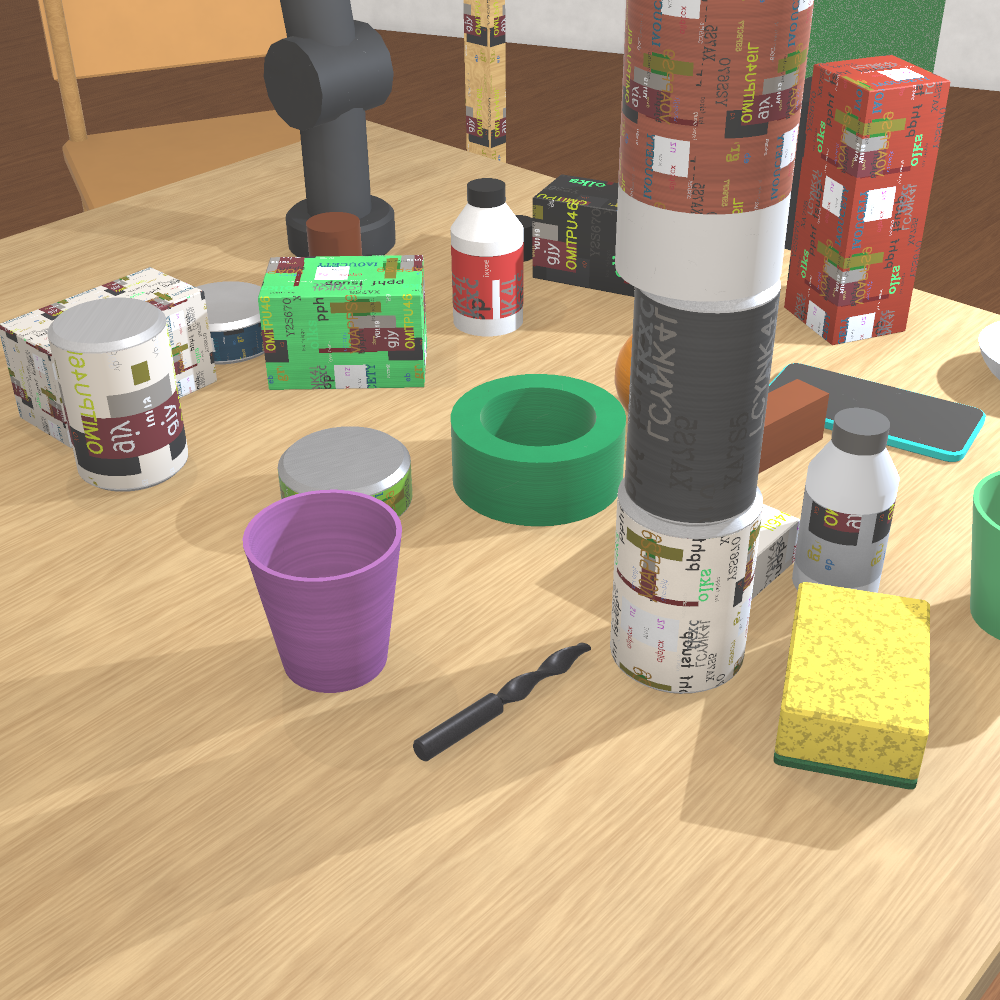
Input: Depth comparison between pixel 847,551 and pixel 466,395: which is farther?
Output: Pixel 466,395.
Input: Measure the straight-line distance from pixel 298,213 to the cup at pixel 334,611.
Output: 61.5 centimeters.
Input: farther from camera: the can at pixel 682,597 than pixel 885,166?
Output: No.
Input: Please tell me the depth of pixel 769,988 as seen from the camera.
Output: 55.5 centimeters.
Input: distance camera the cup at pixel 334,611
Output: 66.8 centimeters.
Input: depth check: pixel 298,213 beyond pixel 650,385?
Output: Yes.
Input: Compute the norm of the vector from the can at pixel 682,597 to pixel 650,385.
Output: 11.8 centimeters.
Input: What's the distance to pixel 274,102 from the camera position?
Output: 112.6 centimeters.
